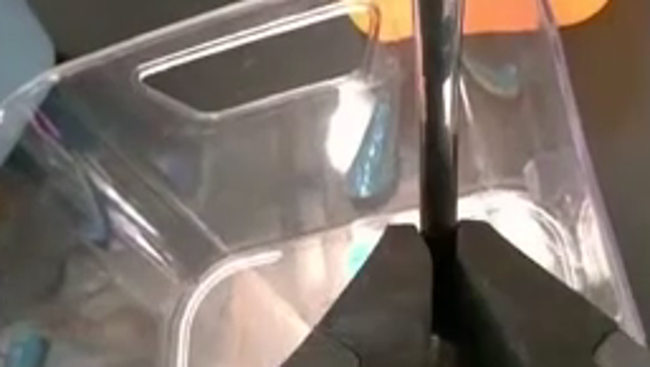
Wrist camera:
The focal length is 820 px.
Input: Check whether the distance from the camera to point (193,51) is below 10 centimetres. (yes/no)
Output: No
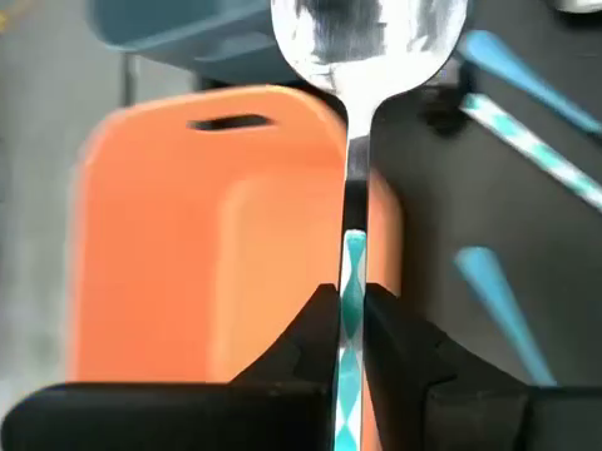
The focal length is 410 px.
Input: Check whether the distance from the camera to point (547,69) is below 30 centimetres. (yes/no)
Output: Yes
